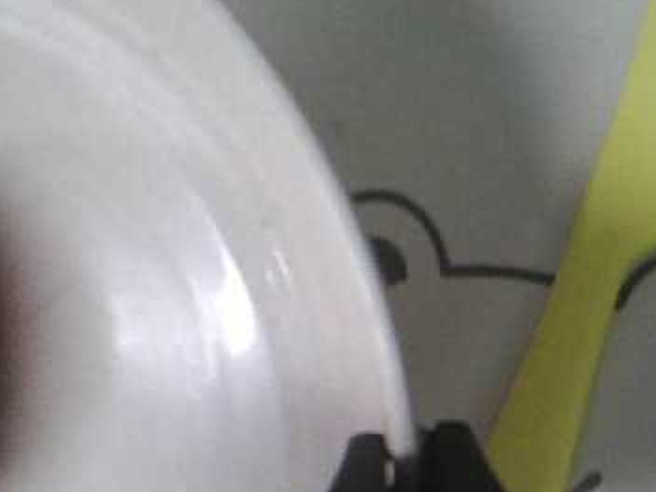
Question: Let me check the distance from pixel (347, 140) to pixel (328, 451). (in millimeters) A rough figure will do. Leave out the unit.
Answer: 81

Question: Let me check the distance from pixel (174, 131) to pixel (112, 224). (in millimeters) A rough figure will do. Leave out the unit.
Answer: 20

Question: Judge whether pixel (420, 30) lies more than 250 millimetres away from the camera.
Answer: No.

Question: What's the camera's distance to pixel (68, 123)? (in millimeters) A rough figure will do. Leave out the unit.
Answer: 155

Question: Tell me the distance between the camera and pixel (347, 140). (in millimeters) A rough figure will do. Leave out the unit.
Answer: 201

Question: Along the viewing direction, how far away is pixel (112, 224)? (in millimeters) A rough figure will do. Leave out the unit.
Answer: 156

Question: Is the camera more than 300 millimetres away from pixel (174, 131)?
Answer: No.

